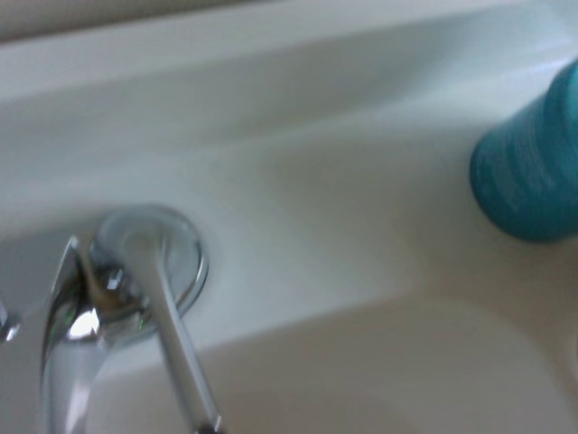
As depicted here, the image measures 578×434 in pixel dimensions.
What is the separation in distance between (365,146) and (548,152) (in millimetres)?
70

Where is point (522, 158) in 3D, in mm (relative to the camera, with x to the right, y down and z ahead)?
(84, -23, 202)

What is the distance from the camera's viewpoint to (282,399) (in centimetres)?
19.7

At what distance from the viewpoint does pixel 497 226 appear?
232 millimetres

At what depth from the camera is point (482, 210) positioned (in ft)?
0.762

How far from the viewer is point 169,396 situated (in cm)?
19.2

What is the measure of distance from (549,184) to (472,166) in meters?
0.042

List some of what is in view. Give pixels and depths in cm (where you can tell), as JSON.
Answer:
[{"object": "lever", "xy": [172, 334]}, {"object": "teal cup", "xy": [530, 172], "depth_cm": 20.0}]

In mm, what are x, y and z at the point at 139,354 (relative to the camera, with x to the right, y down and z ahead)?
(-55, 47, 191)

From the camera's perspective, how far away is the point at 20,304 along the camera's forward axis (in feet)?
0.597

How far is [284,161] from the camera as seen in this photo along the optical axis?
218 mm

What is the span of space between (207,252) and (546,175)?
0.414ft

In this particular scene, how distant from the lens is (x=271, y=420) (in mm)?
195

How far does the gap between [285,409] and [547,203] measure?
123 millimetres

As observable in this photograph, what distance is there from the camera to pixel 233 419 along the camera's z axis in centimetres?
19.3
